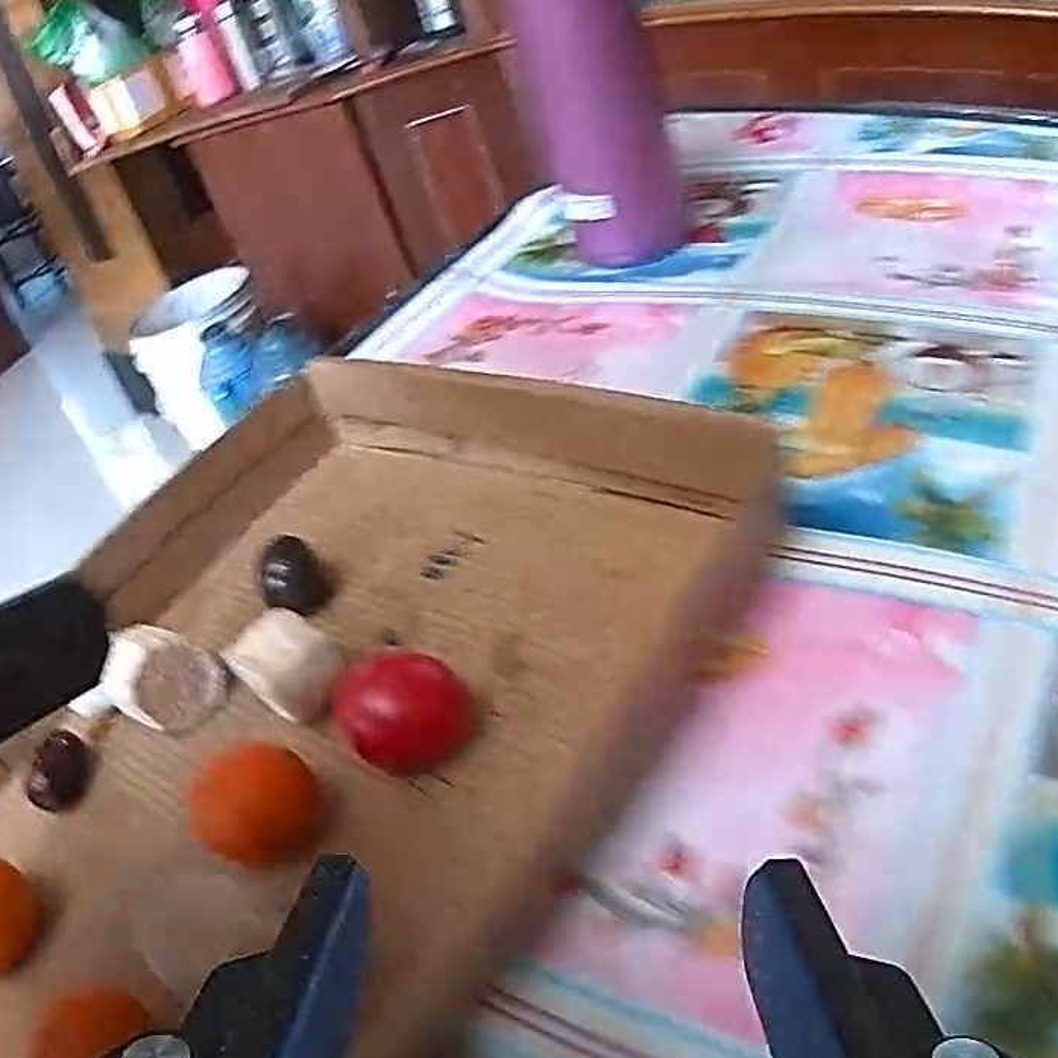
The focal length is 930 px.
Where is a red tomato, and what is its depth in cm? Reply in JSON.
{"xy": [401, 708], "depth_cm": 22.4}
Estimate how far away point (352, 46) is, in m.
1.330
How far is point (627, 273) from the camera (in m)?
0.423
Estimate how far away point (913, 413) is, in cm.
29.5
